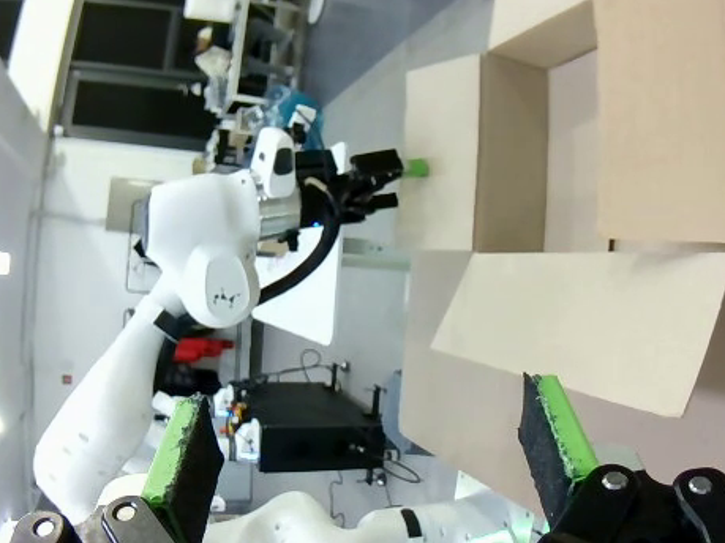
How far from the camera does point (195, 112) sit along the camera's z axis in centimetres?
490.7

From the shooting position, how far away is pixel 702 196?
0.358 meters

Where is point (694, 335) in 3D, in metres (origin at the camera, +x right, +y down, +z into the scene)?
(0.227, 0.044, 0.347)

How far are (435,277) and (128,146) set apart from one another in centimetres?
454.5

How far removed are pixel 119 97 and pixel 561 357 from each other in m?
5.108

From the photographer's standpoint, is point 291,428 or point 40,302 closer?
point 291,428

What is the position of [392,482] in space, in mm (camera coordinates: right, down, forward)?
(157, 1072, 2793)

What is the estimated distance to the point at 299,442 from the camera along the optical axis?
2630mm

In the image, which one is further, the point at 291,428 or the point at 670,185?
the point at 291,428

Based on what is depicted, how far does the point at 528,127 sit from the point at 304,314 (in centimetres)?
124.8

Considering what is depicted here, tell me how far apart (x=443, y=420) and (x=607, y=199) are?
0.557 meters

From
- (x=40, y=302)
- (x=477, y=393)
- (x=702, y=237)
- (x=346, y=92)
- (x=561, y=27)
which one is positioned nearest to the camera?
(x=702, y=237)

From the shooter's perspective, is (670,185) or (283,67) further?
(283,67)

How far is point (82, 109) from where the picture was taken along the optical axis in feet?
15.079

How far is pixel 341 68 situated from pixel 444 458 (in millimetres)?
3598

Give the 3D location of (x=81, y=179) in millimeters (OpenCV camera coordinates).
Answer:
(-2497, -824, 4657)

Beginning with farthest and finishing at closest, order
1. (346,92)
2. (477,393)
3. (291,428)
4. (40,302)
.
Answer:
(40,302)
(346,92)
(291,428)
(477,393)

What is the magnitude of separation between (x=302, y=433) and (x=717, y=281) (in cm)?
246.5

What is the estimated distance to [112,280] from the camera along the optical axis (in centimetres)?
481.0

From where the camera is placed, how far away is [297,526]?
0.768 m

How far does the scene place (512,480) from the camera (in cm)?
70.4

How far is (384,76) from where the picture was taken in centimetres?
326.0

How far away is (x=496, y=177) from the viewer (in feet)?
2.142
